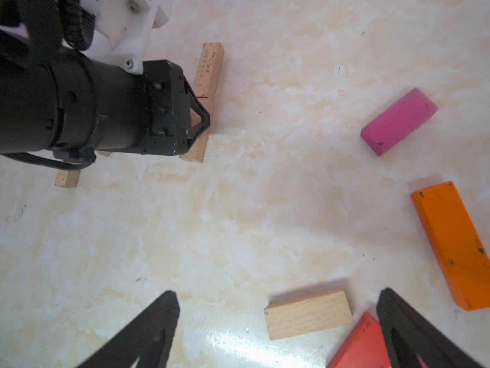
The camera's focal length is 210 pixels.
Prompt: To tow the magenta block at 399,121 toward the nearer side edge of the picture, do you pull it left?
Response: No

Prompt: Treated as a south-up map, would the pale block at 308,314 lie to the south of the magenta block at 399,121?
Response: No

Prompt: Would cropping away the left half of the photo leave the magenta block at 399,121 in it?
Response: Yes

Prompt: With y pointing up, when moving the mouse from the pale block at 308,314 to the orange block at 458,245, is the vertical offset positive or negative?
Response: Positive

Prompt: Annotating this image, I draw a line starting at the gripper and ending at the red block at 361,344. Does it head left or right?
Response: Right

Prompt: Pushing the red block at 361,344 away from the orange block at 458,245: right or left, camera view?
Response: Left

